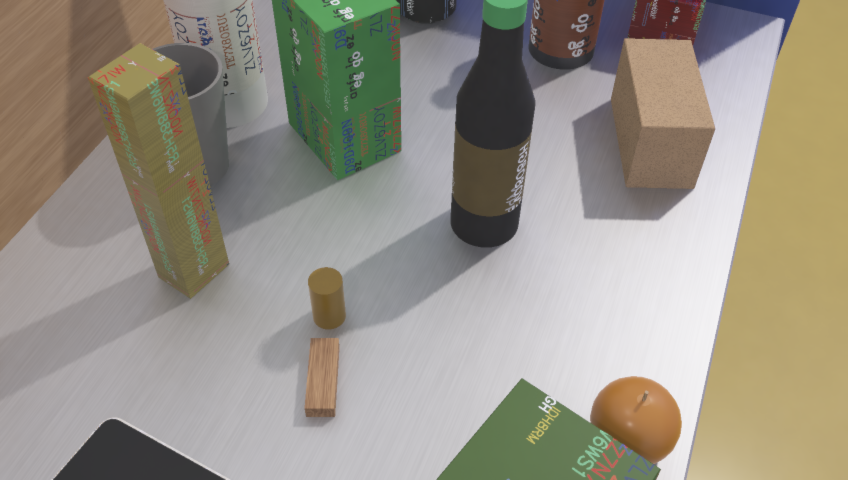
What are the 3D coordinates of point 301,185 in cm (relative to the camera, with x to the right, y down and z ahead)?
(-11.1, -4.9, 80.2)

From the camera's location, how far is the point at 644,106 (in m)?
0.76

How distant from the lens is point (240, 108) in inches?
32.99

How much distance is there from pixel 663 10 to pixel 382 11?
1.079 feet

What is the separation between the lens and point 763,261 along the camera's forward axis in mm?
1724

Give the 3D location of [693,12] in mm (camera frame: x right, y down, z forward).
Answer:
(265, -224, 872)

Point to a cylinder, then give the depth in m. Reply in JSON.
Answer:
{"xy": [327, 298], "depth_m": 0.669}

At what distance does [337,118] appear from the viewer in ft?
2.47

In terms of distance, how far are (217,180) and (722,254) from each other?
44.9 cm

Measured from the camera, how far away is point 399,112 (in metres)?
0.79

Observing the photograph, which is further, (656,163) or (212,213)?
(656,163)

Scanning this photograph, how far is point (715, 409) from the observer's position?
1511 mm

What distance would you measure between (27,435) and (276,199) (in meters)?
0.28

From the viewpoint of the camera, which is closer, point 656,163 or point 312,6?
point 312,6

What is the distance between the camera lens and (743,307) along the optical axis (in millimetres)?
1652

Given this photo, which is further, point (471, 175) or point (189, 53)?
point (189, 53)

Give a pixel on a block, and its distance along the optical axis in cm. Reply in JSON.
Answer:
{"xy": [322, 377], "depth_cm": 65.7}

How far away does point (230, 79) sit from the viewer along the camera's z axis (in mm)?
809

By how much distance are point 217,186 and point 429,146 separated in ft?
0.65
